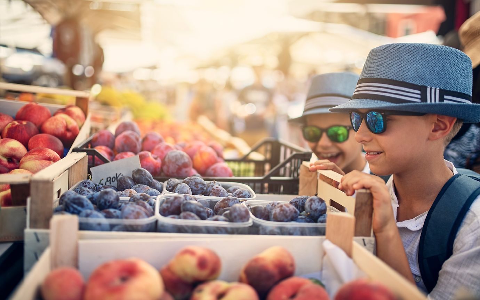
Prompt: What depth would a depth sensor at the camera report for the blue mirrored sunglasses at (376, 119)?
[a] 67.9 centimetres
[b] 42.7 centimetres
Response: a

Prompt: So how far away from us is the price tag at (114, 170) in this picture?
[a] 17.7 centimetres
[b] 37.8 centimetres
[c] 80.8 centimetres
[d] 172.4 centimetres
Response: c

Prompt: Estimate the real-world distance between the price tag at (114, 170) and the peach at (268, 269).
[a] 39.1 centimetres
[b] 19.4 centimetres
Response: a

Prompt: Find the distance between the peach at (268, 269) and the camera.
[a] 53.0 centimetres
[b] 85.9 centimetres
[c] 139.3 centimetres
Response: a

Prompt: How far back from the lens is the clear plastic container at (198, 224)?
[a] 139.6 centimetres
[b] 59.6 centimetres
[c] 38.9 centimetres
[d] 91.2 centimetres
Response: b

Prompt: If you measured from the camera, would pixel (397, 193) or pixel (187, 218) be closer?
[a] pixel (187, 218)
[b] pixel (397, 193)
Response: a

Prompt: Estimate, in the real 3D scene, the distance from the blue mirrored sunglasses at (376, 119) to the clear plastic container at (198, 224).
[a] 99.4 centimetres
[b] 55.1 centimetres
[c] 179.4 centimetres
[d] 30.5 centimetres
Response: d

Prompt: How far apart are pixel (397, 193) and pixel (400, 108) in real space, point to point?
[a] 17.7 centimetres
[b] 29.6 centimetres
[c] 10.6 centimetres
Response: a

